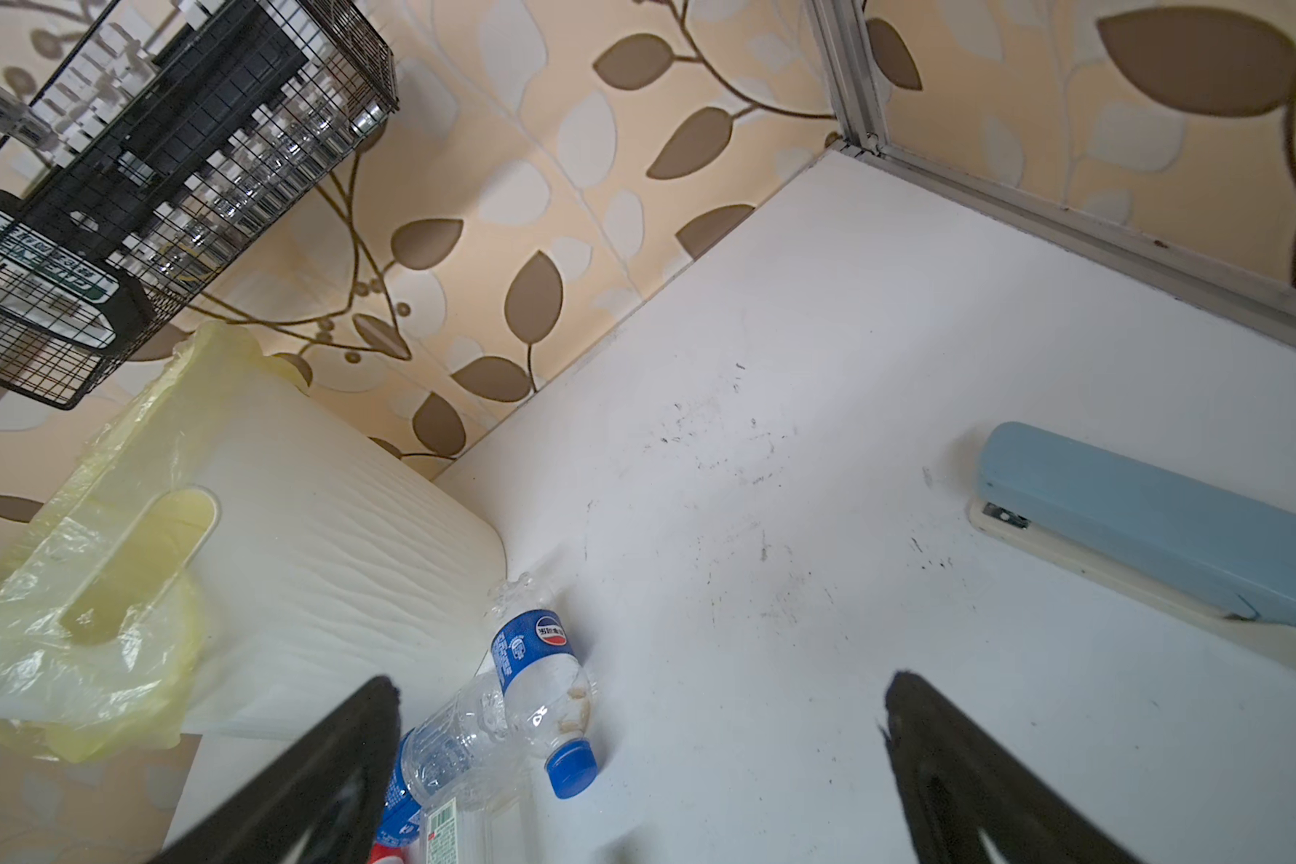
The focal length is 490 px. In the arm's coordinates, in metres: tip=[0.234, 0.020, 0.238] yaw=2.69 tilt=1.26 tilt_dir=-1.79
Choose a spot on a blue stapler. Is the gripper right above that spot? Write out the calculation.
Blue stapler: pixel (1137, 522)
Going straight down, the gripper lands at: (915, 822)
Gap right in the picture ≈ 0.127 m
Gap up in the picture ≈ 0.084 m
Picture right, in the arm's axes = (cos(yaw), sin(yaw)) = (cos(2.69), sin(2.69)) = (-0.900, 0.436)
Picture up, in the arm's axes = (-sin(yaw), cos(yaw)) = (-0.436, -0.900)
Move = gap right * picture right + gap up * picture up = 0.127 * (-0.900, 0.436) + 0.084 * (-0.436, -0.900) = (-0.151, -0.020) m
Goal = tip + move = (0.234, 0.020) + (-0.151, -0.020) = (0.083, 0.000) m
Distance to move = sqrt((-0.151)^2 + (-0.020)^2) = 0.152 m
Lined up (within 0.02 m)? 0.152 >= 0.02, so no
